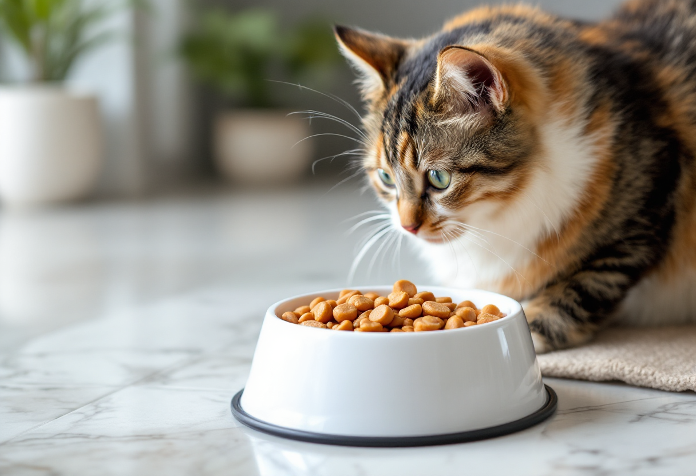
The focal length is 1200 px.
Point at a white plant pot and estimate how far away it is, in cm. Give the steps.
Pixel: (261, 146)
Endpoints: (213, 142), (311, 150)
Apparent span = sqrt((311 - 213)^2 + (150 - 142)^2) = 98 px
Physical span ≈ 16.6 cm
Depth = focal length * physical span / apparent span = 1200 * 16.6 / 98 = 203.3 cm
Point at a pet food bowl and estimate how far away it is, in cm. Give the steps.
Pixel: (396, 380)
Endpoints: (234, 397), (541, 375)
Apparent span = sqrt((541 - 234)^2 + (397 - 375)^2) = 308 px
Physical span ≈ 15.7 cm
Depth = focal length * physical span / apparent span = 1200 * 15.7 / 308 = 61.2 cm
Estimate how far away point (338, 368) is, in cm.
60.8
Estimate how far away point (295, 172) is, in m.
2.087
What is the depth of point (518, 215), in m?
0.763
